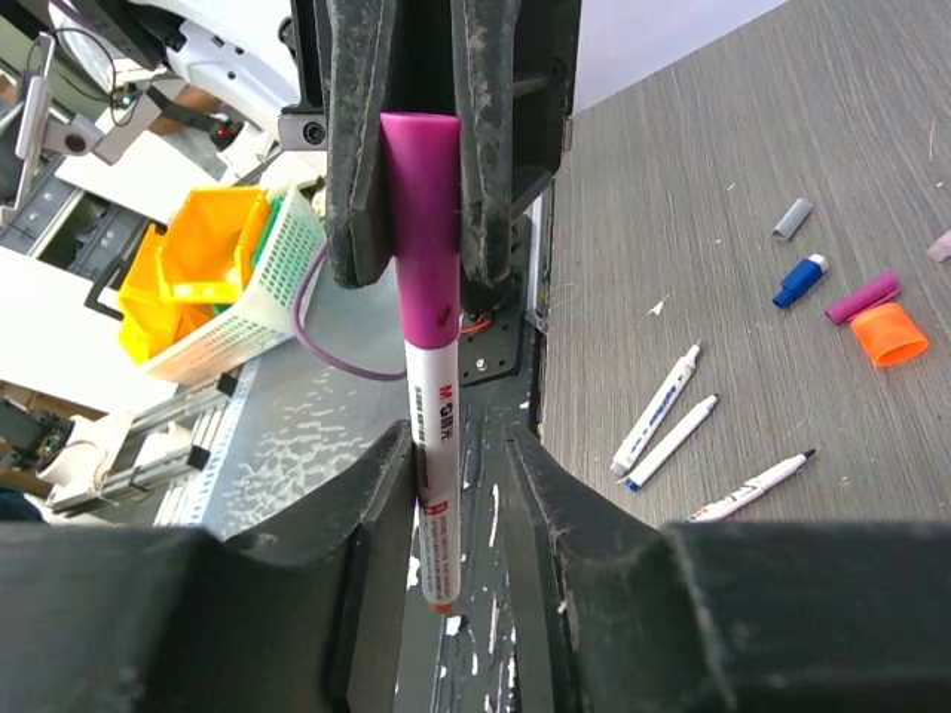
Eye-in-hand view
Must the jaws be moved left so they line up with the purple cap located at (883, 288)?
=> No.
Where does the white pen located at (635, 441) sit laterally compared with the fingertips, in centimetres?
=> Something like 11.6 centimetres to the right.
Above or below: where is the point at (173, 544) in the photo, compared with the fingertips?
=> In the photo, the point at (173, 544) is below the fingertips.
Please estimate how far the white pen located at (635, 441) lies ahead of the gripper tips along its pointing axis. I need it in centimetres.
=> 13.1 centimetres ahead.
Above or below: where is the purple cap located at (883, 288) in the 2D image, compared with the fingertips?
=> In the 2D image, the purple cap located at (883, 288) is above the fingertips.
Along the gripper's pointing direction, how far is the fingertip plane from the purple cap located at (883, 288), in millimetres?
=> Still 173 millimetres.
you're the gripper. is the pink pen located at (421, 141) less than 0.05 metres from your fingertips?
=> No.
